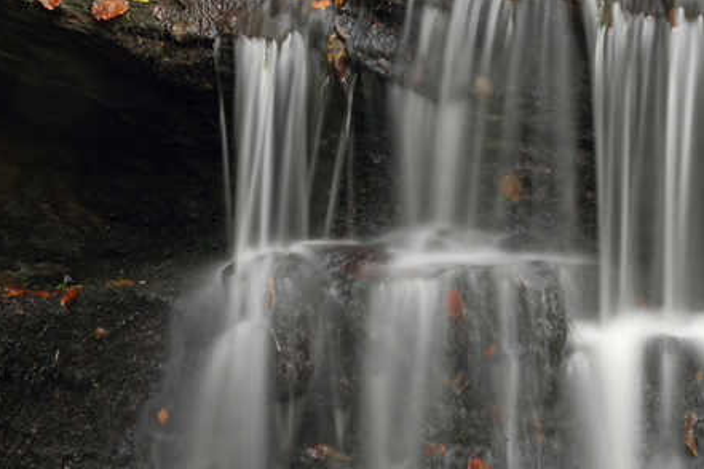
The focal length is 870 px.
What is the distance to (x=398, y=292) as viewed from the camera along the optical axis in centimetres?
416

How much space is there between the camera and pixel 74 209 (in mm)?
5643

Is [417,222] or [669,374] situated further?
[417,222]

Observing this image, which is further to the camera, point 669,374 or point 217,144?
point 217,144

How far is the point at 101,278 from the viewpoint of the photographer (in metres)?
5.56

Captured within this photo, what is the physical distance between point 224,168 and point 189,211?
1.38ft

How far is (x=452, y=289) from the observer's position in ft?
13.4

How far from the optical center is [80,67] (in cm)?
510

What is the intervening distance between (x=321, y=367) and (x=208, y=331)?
2.59ft

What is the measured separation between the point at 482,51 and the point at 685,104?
1173mm

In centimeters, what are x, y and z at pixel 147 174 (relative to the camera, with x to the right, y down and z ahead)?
(-122, -35, 561)

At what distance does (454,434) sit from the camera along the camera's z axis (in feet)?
12.9

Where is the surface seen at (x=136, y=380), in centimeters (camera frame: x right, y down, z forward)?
(-110, 77, 468)

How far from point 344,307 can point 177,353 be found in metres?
1.03

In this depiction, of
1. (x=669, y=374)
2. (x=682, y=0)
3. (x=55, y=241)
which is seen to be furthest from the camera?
(x=55, y=241)

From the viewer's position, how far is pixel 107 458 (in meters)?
4.55

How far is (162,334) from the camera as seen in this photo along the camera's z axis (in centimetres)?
474

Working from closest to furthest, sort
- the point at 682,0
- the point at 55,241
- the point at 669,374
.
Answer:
the point at 669,374 → the point at 682,0 → the point at 55,241

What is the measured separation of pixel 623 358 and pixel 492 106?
5.64 ft

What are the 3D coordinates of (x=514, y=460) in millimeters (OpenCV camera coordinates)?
(742, 1032, 3833)

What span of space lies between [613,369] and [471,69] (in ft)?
6.41

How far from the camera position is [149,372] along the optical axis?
4674 millimetres
